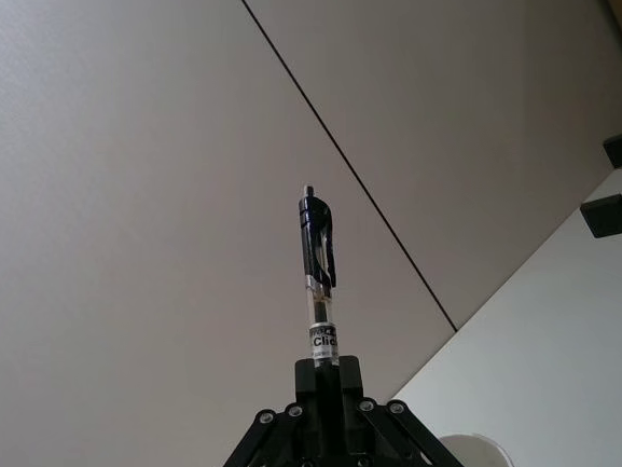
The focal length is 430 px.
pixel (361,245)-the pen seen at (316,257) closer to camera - the pen seen at (316,257)
